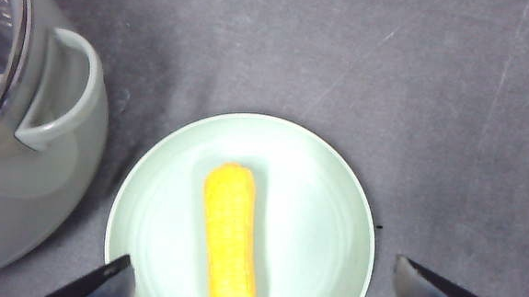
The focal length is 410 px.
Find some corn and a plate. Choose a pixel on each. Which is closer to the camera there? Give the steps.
Corn: at (231, 256), depth ≈ 29.1 cm
Plate: at (331, 233), depth ≈ 32.7 cm
Depths: 29.1 < 32.7
Closer to the camera: corn
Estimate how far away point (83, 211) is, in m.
0.344
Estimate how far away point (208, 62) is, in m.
0.383
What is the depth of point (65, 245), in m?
0.335
